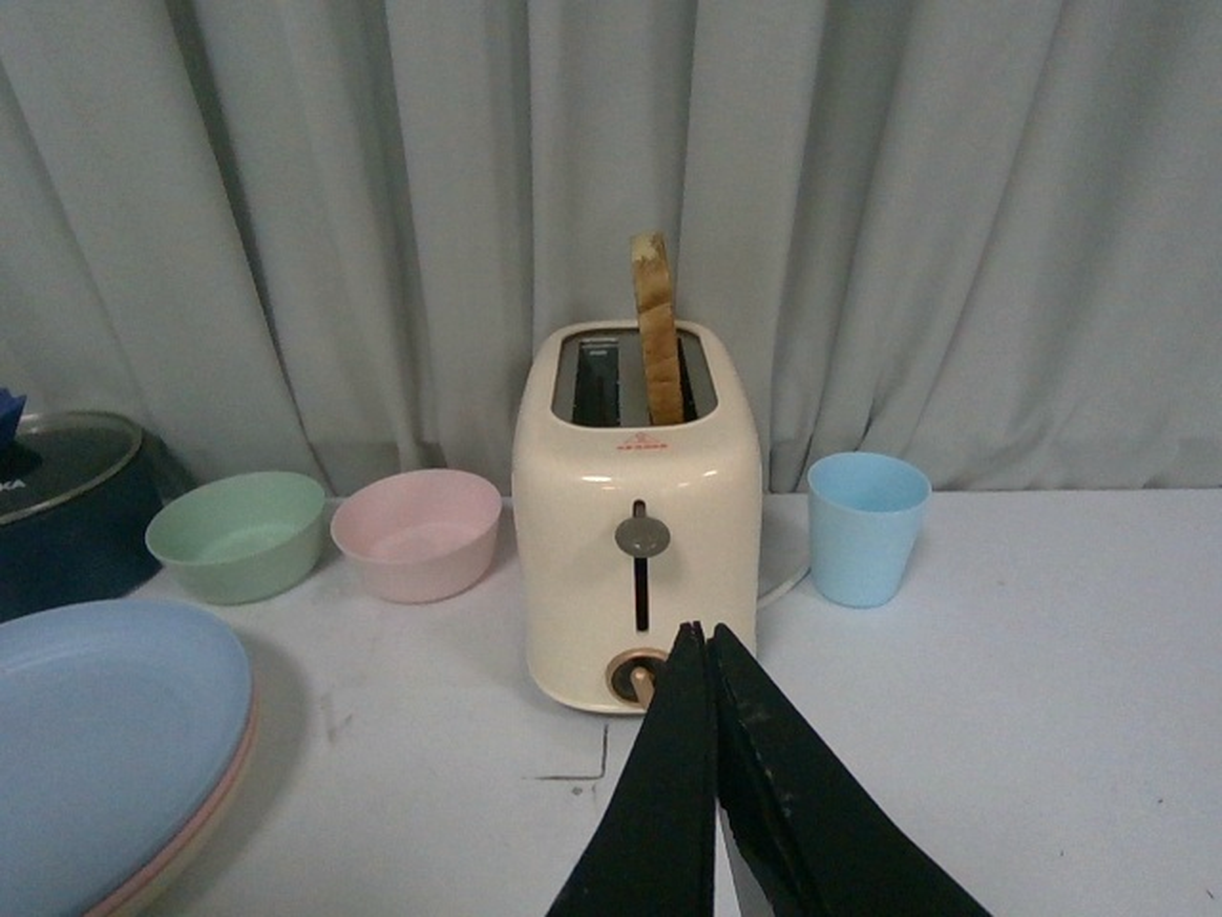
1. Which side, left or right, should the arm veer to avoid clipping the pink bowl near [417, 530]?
right
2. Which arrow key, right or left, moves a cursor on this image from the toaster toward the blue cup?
right
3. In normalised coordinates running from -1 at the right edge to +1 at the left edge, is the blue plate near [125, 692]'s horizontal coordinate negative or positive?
positive
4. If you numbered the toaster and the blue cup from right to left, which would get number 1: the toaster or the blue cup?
the blue cup
